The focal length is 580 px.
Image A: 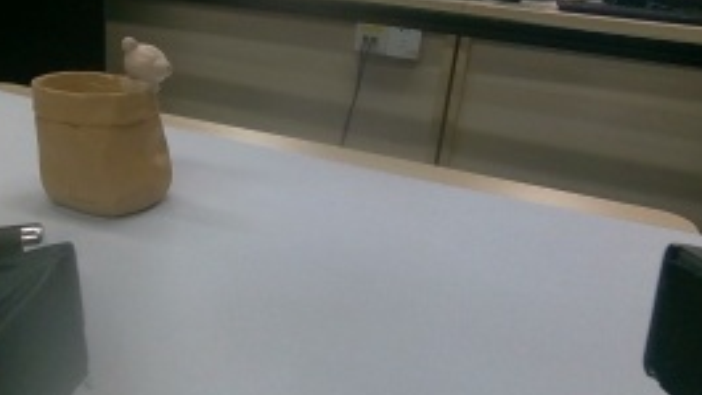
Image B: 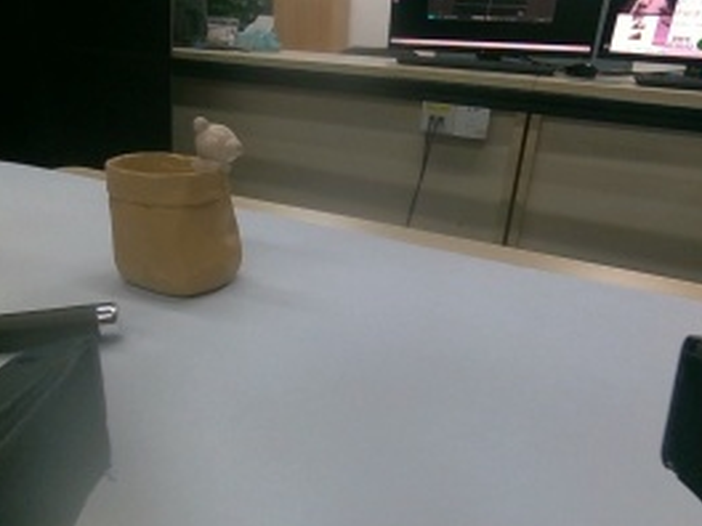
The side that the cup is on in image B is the left.
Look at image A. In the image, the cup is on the left.
